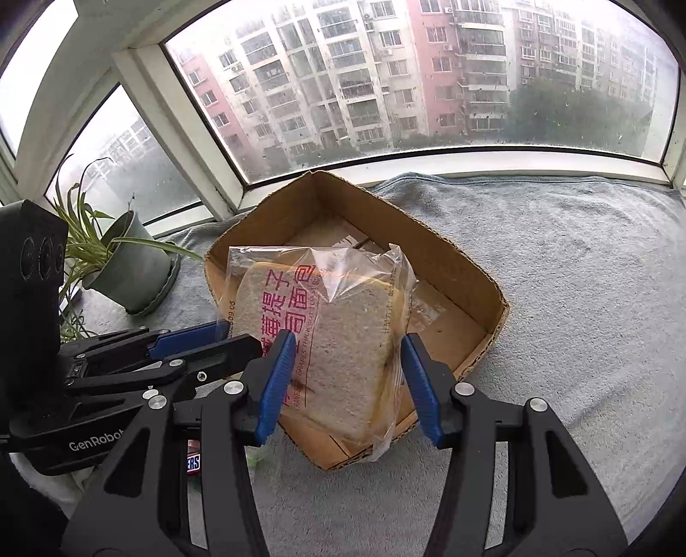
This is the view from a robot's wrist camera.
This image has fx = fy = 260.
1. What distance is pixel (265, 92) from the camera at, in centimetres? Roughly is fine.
27 centimetres
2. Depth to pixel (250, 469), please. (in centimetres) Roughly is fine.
18 centimetres
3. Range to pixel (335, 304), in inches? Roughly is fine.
5 inches
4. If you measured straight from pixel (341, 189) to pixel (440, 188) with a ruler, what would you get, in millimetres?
125 millimetres
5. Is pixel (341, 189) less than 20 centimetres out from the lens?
no
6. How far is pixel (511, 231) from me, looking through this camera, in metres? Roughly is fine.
0.25 metres
